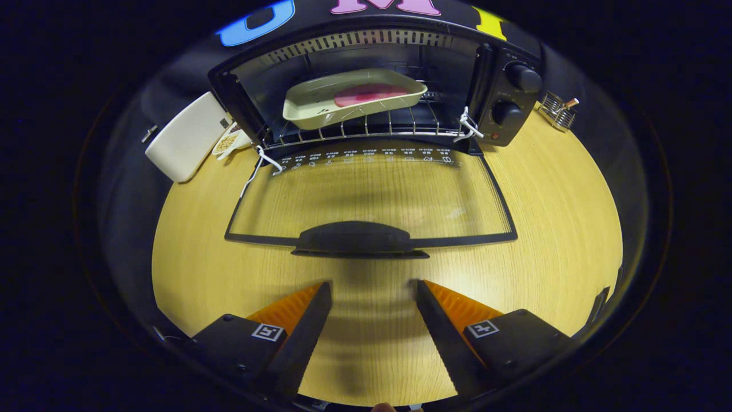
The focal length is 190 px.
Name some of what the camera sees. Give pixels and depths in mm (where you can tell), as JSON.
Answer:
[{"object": "black toaster oven", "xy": [503, 97], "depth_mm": 114}, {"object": "white rectangular container", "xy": [186, 137]}, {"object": "small wire rack", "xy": [557, 110]}, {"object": "cream baking tray", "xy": [320, 105]}, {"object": "black handle", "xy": [357, 237]}]

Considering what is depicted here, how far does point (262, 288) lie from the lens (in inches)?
6.57

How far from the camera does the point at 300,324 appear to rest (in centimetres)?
8.3

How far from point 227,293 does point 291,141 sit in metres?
0.235

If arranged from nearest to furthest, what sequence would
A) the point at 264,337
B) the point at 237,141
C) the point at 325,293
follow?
1. the point at 264,337
2. the point at 325,293
3. the point at 237,141

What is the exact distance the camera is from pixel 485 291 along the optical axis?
0.143 meters

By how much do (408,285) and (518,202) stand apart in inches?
6.94

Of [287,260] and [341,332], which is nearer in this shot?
[341,332]

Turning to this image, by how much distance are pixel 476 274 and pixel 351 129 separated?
8.50 inches

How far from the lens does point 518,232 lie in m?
0.165

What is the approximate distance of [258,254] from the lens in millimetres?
184

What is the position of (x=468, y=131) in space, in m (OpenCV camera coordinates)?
(0.107, -0.104, 0.170)

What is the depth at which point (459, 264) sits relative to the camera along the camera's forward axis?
0.525ft

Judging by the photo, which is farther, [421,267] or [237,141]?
[237,141]

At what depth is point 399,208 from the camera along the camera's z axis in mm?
183

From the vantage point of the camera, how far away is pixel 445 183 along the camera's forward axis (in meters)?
0.191

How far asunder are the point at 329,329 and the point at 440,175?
0.217 metres

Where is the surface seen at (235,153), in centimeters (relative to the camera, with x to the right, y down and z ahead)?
(-25.8, -13.0, 26.9)
